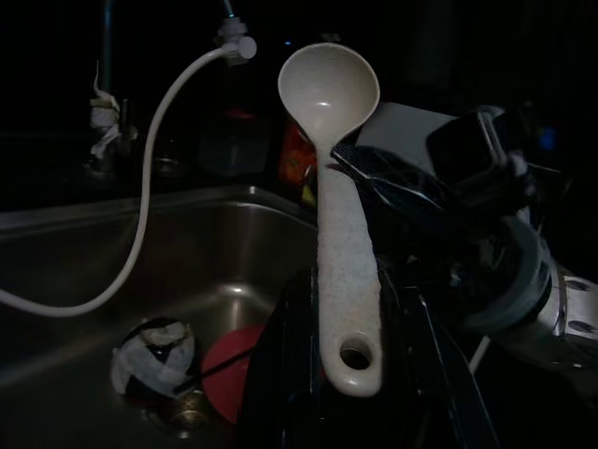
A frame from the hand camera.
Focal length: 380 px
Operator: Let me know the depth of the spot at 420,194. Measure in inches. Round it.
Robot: Somewhere near 6 in.
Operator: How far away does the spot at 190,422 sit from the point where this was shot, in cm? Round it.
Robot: That's 47 cm.
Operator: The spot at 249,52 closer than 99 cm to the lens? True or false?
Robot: true
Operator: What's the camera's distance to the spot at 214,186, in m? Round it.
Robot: 0.65 m, roughly.
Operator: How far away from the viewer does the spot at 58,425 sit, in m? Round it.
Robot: It's 0.43 m away.
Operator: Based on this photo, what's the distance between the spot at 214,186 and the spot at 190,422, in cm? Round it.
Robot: roughly 36 cm
